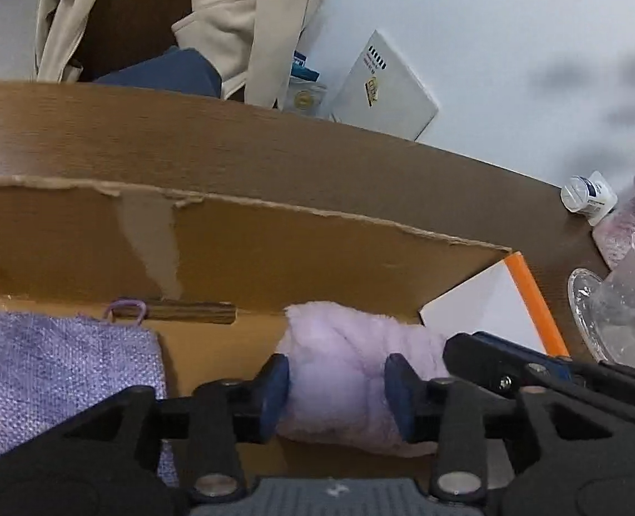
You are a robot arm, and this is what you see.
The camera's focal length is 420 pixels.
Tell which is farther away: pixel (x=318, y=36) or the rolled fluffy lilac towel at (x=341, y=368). pixel (x=318, y=36)
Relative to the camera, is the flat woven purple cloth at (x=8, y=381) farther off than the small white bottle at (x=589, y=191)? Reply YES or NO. NO
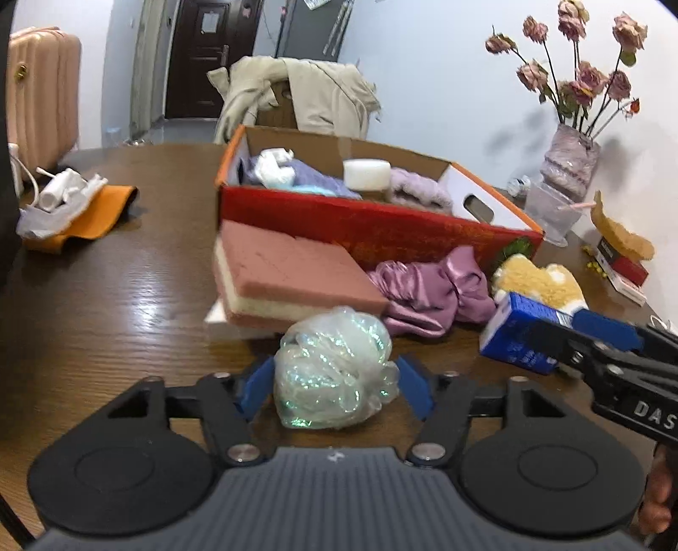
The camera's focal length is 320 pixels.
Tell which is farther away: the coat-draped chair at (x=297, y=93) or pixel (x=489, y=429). the coat-draped chair at (x=297, y=93)
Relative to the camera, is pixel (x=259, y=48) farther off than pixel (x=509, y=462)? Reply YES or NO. YES
